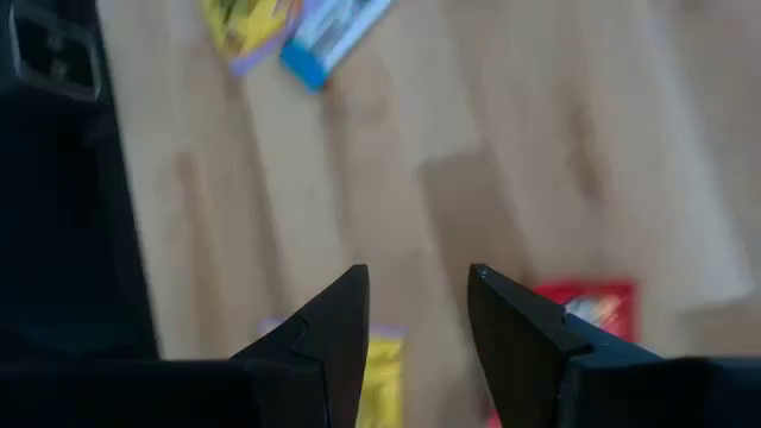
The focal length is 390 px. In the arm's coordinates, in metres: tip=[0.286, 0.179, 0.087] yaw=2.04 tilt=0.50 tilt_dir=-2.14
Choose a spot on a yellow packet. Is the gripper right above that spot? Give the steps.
Yellow packet: pixel (381, 365)
Where the gripper would land: (457, 263)
Gap right in the image ≈ -0.037 m
Gap up in the image ≈ -0.052 m
Image right, in the arm's axes = (cos(yaw), sin(yaw)) = (cos(2.04), sin(2.04)) = (-0.452, 0.892)
Image up, in the arm's axes = (-sin(yaw), cos(yaw)) = (-0.892, -0.452)
Move = gap right · image right + gap up · image up = -0.037 · (-0.452, 0.892) + (-0.052) · (-0.892, -0.452) = (0.063, -0.009) m
New position = tip + move = (0.286, 0.179) + (0.063, -0.009) = (0.349, 0.170) m
Distance to move = √(0.063² + (-0.009)²) = 0.064 m
Lined up (within 0.02 m)? 0.064 ≥ 0.02, so no
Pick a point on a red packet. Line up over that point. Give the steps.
Red packet: pixel (584, 304)
Where the gripper would land: (457, 263)
Gap right in the image ≈ 0.059 m
Gap up in the image ≈ -0.019 m
Image right, in the arm's axes = (cos(yaw), sin(yaw)) = (cos(2.04), sin(2.04)) = (-0.452, 0.892)
Image up, in the arm's axes = (-sin(yaw), cos(yaw)) = (-0.892, -0.452)
Move = gap right · image right + gap up · image up = 0.059 · (-0.452, 0.892) + (-0.019) · (-0.892, -0.452) = (-0.010, 0.061) m
New position = tip + move = (0.286, 0.179) + (-0.010, 0.061) = (0.276, 0.240) m
Distance to move = √((-0.010)² + 0.061²) = 0.062 m
Lined up before moving (within 0.02 m)? 0.062 ≥ 0.02, so no
